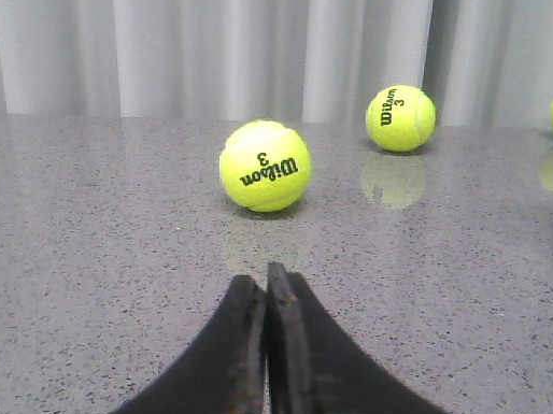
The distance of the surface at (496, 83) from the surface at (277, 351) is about 66.6 centimeters.
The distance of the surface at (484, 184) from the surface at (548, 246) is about 11.5 centimeters.
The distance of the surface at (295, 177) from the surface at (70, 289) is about 16.5 centimeters.
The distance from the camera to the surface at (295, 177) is 37.3 centimeters.
